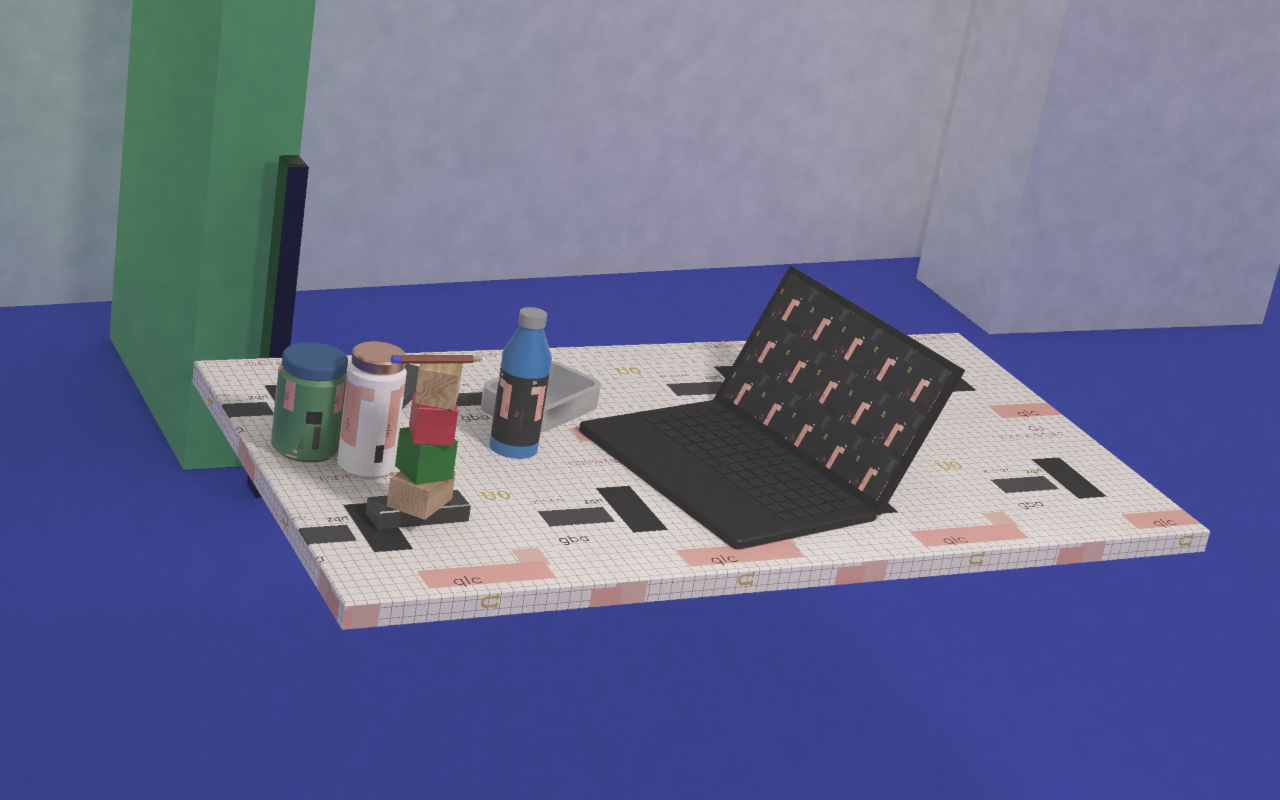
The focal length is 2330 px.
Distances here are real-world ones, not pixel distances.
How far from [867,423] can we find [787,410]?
12.0cm

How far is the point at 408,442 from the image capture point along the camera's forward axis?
236.0cm

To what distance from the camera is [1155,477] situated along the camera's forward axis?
16.251 ft

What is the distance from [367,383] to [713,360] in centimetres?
62.0

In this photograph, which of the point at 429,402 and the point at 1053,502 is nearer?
the point at 429,402

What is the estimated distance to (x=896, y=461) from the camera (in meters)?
2.565

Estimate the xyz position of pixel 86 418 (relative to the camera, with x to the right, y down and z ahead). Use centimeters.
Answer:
(-105.1, 3.5, 441.9)

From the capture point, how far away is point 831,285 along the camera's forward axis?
5.698 metres

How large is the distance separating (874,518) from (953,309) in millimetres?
3175

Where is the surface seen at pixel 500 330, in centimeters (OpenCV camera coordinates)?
(-30.7, -15.3, 511.9)

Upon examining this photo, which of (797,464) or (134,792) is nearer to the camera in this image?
(797,464)

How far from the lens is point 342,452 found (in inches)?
97.05

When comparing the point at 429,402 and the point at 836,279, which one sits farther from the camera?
the point at 836,279

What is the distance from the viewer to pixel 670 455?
102.85 inches

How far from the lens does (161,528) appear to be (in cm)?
407.9

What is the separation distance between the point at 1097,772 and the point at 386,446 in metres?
1.802

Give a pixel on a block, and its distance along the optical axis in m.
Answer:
(424,459), 2.351 m

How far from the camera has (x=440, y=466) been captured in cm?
236.7
